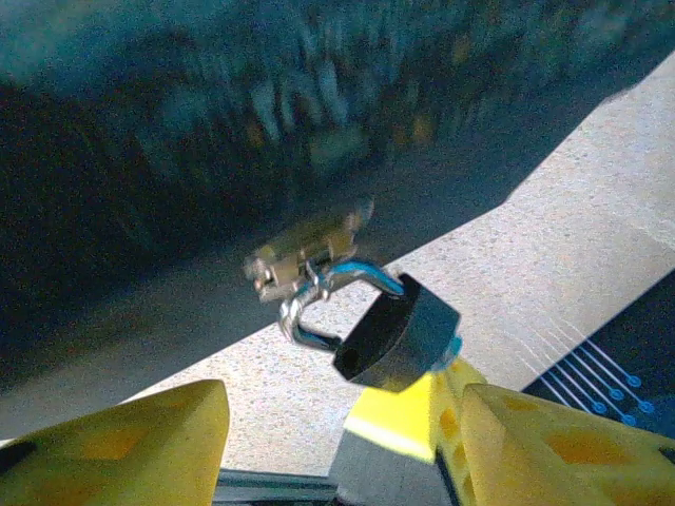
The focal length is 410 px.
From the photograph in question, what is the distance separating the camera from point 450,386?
14.6 centimetres

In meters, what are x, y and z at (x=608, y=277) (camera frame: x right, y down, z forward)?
(0.386, 0.036, 0.581)

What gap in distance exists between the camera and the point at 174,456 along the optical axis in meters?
0.066

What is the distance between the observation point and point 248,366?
319 mm

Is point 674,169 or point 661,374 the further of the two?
point 661,374

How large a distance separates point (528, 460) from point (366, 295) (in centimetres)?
27.1

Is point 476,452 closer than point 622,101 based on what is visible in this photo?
Yes

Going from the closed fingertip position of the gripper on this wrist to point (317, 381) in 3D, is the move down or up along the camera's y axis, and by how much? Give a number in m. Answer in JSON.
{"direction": "down", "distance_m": 0.086}

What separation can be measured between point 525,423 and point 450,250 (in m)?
0.289

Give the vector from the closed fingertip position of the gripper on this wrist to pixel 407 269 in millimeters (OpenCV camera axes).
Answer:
(56, -20, 243)

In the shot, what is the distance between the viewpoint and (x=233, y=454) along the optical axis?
39.6 centimetres

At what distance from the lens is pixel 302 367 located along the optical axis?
356 mm

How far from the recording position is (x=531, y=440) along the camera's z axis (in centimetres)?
6.5

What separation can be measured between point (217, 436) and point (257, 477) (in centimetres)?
42.6

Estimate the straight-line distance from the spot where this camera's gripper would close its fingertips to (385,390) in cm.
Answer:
1.9

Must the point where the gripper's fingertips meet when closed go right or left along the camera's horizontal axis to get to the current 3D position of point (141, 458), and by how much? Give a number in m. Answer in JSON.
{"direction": "left", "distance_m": 0.030}

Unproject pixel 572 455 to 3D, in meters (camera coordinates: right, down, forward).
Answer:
(0.041, 0.035, 0.071)

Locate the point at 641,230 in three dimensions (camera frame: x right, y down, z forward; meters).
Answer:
(0.393, -0.029, 0.524)

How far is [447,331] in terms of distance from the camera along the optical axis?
0.109 metres

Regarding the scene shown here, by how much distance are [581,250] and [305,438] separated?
38.2 centimetres

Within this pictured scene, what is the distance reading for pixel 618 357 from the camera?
729 millimetres

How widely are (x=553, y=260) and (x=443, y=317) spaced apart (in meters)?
0.409

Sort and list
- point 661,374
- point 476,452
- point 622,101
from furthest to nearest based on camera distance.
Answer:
1. point 661,374
2. point 622,101
3. point 476,452

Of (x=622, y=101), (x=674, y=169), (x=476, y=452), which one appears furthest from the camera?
(x=674, y=169)

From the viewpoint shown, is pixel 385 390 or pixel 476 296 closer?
pixel 385 390

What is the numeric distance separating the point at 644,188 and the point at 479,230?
24.8 cm

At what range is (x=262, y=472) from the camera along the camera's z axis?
451 millimetres
